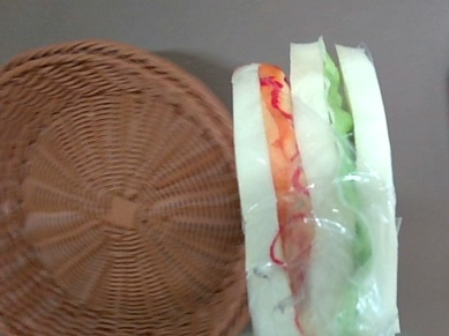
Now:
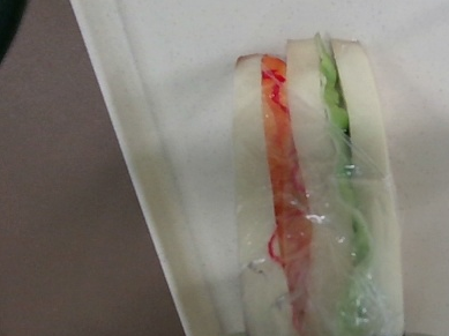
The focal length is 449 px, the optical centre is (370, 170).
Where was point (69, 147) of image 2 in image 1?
[421, 154]
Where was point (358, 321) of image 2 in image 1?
moved
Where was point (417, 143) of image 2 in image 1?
out of view
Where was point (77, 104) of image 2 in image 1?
[431, 133]
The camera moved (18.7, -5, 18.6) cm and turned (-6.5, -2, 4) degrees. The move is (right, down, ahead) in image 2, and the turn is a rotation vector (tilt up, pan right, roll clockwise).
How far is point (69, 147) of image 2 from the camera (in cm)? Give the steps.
Same point in image 1: (421, 154)
Lens distortion: small
With the camera's turn undone = (421, 154) rotated by (6.5, 2, -4) degrees = (435, 98)
Parallax in x = 435 − 69 = 366 px
Pixels from centre = 435 − 370 = 65 px
Depth = (focal length × move right − pixels from centre × move ahead) / parallax = (449 × 18.7 − 65 × 18.6) / 366 = (8396.3 − 1209) / 366 = 7187.3 / 366 = 19.6 cm
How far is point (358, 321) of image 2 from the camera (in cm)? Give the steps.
Same point in image 1: it moved, so can't triangulate
Estimated depth ≈ 10.6 cm
